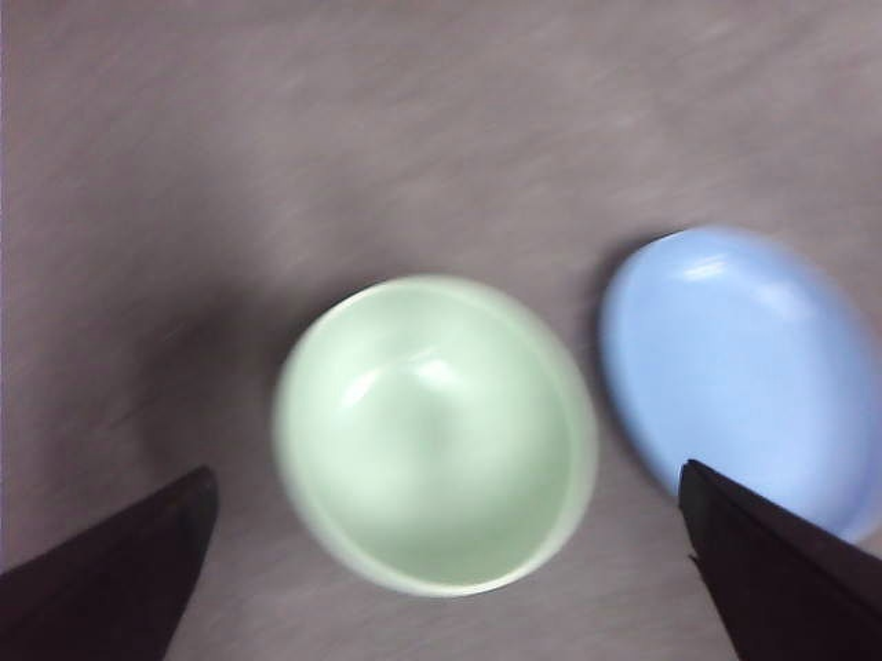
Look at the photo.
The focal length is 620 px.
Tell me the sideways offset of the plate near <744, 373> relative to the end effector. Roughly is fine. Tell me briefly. Close to 19 centimetres right.
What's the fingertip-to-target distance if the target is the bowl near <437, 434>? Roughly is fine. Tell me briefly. Around 20 centimetres to the bowl.
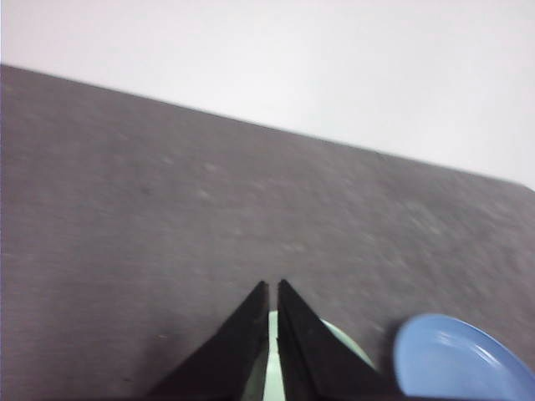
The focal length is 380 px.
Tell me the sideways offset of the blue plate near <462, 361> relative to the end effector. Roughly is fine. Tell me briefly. Close to 22 centimetres right.
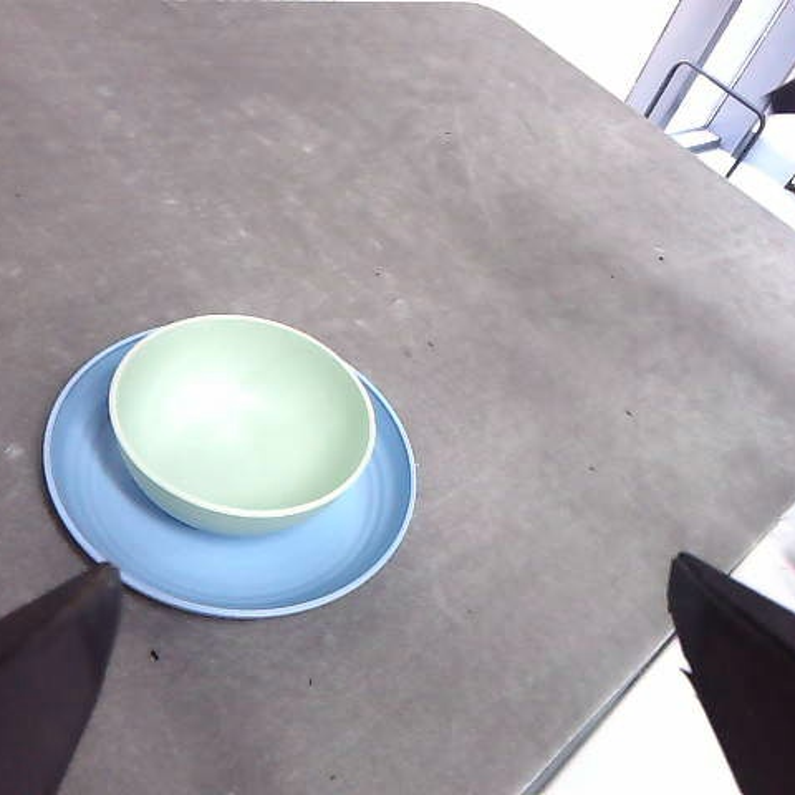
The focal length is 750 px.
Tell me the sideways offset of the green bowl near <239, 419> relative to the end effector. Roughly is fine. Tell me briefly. Close to 10 centimetres left.
